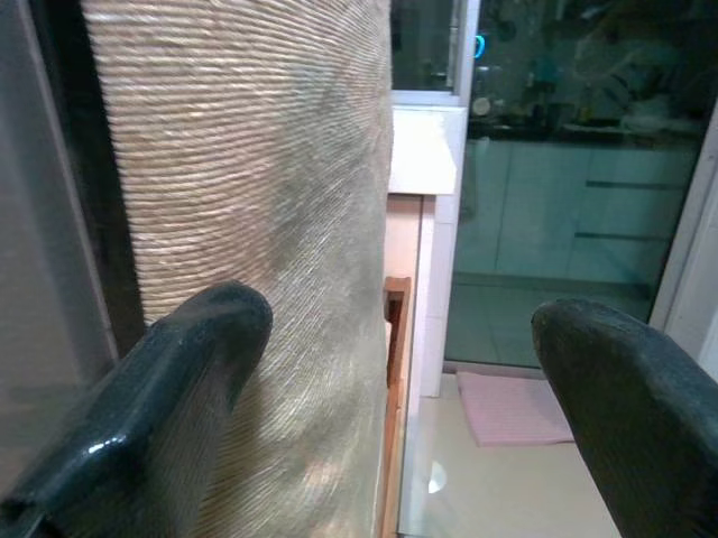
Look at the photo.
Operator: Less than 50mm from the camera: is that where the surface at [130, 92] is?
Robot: no
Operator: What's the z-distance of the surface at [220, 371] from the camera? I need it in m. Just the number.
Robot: 0.076
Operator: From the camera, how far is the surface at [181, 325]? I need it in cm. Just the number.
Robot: 7.3
